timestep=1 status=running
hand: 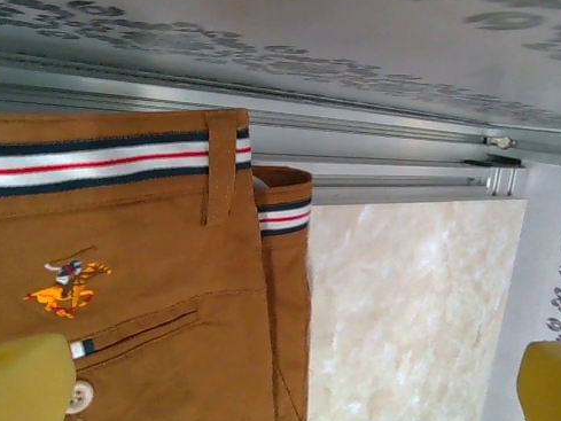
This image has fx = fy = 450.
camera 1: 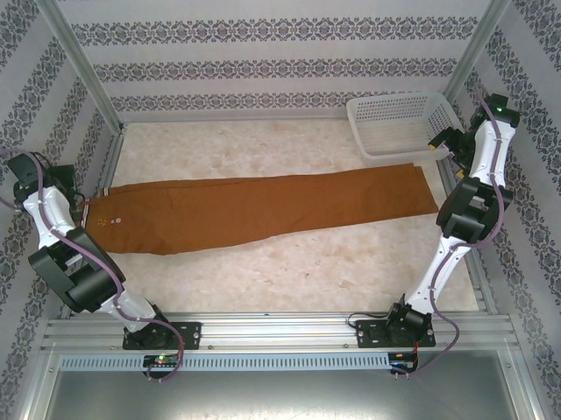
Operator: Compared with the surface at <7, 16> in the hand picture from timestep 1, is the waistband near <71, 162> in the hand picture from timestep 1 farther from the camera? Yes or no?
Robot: yes
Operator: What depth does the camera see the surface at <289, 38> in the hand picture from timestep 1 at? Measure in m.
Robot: Its depth is about 0.136 m.
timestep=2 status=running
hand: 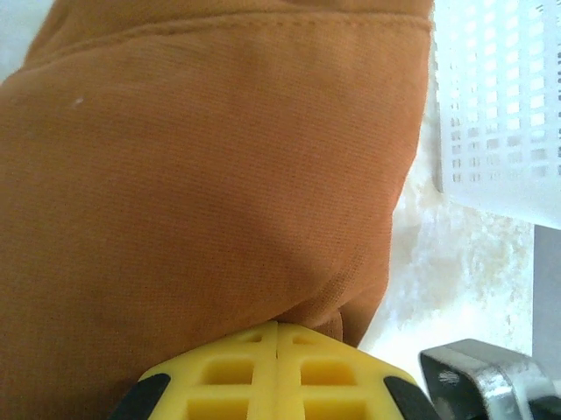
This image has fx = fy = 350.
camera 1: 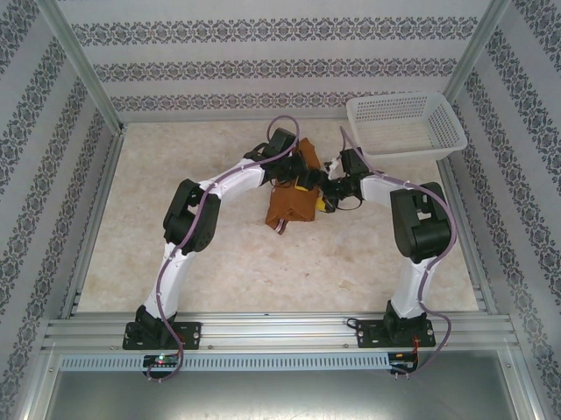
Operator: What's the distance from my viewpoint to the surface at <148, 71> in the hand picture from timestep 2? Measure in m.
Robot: Around 0.064 m.
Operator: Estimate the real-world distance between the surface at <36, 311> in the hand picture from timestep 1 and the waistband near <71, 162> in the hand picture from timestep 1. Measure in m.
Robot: Roughly 0.064 m.
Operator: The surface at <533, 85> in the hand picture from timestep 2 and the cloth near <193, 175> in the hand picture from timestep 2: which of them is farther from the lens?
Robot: Probably the surface at <533, 85> in the hand picture from timestep 2.
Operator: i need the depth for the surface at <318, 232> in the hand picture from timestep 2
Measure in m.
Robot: About 0.073 m.
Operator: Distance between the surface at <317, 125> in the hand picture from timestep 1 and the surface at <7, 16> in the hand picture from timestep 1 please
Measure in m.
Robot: They're about 0.225 m apart.
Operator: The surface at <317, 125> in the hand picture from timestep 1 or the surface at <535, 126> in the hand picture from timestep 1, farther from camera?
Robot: The surface at <535, 126> in the hand picture from timestep 1 is deeper.
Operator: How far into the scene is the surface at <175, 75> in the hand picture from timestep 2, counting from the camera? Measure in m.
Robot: Roughly 0.065 m from the viewpoint.
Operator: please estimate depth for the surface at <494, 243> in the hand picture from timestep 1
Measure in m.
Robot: About 0.446 m from the camera.
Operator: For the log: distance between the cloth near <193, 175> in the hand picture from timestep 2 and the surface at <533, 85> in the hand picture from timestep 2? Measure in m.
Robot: They're about 0.229 m apart.
